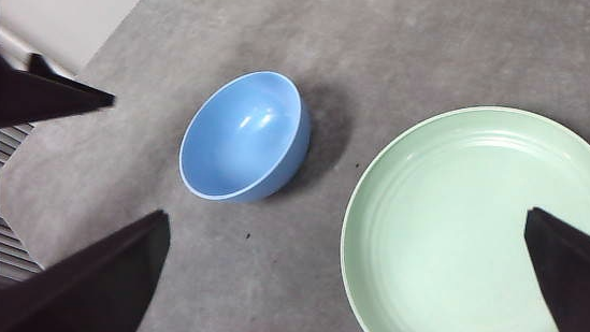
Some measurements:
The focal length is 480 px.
Operator: What distance is the blue bowl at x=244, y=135 from the camera at in inches? Return JSON.
Robot: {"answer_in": 20.0}
Operator: Find the gripper displacement, left-right and up-down in the camera view, that aligns it with the green plate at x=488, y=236. (Unit: inches) Return JSON. Use signs: + is left and up.
Robot: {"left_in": -4.0, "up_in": -5.6}
Operator: By how much should the gripper move forward to bring its tips level with the green plate in inches? Return JSON.
Robot: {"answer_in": 7.4}
Operator: Is the blue bowl leftward or rightward of the gripper? Return JSON.
Robot: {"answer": "left"}
